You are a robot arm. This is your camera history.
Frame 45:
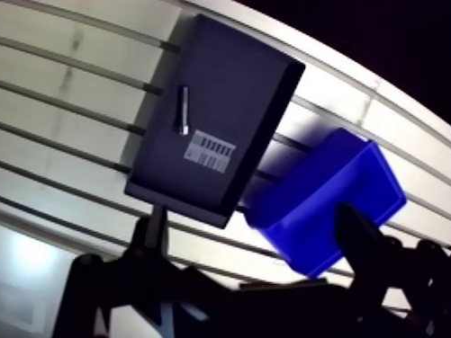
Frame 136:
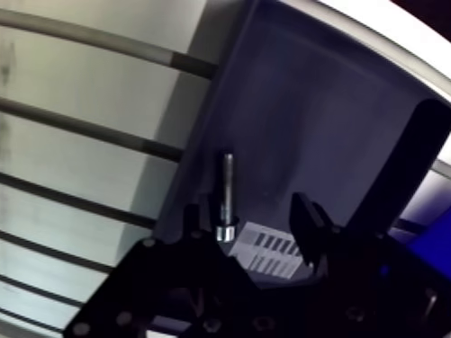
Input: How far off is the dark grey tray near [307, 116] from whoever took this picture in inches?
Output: 6.9
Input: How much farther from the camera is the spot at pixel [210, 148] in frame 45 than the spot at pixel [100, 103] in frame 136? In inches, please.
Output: 8.6
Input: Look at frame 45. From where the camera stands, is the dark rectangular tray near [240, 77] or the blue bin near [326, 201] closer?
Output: dark rectangular tray
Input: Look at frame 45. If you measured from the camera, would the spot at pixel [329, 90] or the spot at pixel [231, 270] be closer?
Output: spot at pixel [329, 90]
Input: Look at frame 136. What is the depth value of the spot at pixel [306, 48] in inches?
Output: 6.3
